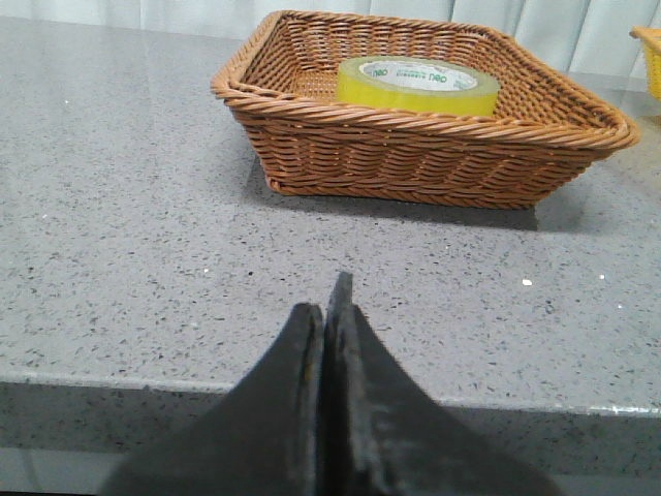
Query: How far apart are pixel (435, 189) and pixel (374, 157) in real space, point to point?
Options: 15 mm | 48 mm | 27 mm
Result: 48 mm
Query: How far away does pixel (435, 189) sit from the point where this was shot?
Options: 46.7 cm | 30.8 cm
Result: 30.8 cm
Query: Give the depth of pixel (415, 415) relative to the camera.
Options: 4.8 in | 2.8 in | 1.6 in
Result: 2.8 in
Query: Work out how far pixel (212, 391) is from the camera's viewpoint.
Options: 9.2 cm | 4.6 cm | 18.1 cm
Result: 18.1 cm
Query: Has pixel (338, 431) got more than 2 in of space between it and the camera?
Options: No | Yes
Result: Yes
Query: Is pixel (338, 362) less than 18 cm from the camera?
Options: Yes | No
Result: Yes
